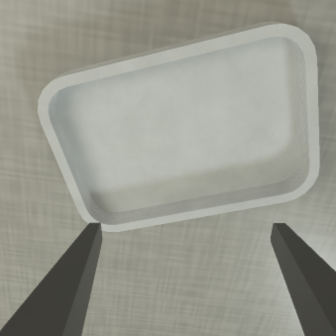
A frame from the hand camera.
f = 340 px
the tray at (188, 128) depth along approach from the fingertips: 0.135m
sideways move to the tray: right: 0.009m
